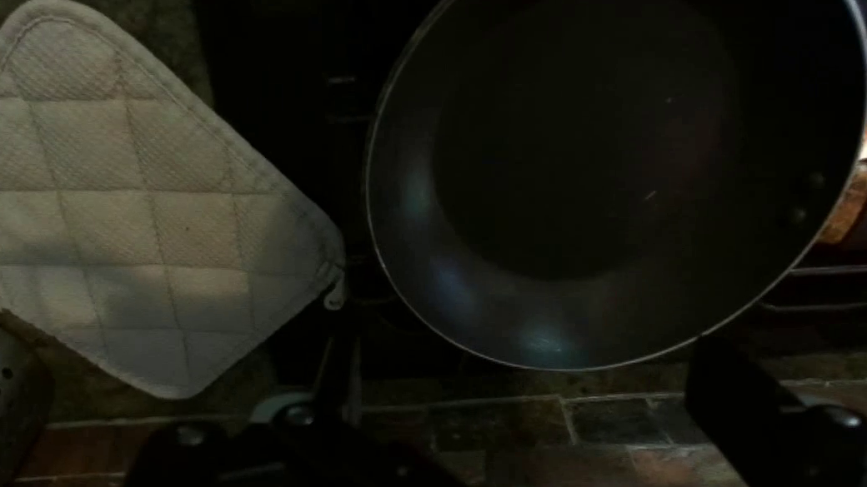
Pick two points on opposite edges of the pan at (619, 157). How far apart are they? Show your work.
Real size ≈ 19.7 cm
Edges: (363, 181), (849, 181)
Apparent size = 849 - 363 = 486 px
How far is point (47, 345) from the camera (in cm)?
41.2
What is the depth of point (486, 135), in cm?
27.3
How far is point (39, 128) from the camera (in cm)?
31.7
